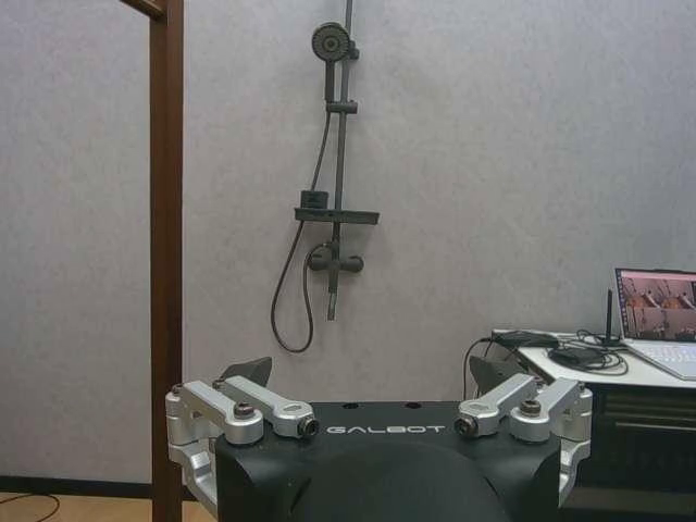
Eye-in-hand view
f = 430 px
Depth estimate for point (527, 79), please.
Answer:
150 centimetres
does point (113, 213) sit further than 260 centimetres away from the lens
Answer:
no
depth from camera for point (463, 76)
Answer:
150 centimetres
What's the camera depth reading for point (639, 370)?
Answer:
113 centimetres
